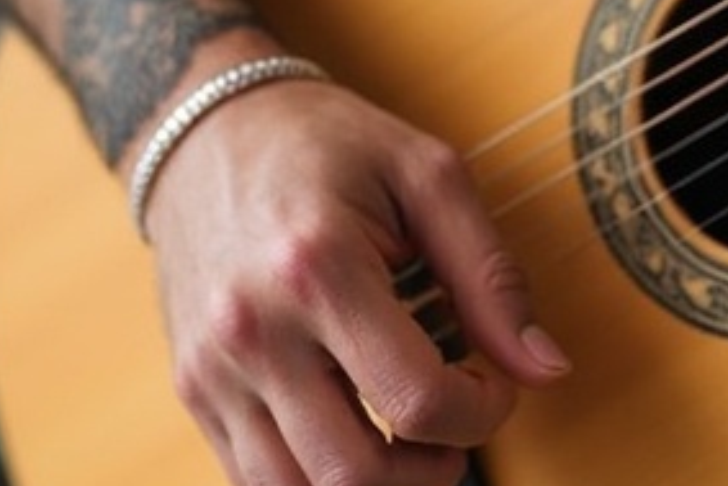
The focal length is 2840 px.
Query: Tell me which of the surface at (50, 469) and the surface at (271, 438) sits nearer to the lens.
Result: surface at (271, 438)
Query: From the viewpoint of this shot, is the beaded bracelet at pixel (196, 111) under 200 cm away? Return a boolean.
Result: True
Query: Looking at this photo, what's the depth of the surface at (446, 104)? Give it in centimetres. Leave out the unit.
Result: 91.5
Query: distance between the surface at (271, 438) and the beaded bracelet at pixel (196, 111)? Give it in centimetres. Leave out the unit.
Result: 11.2
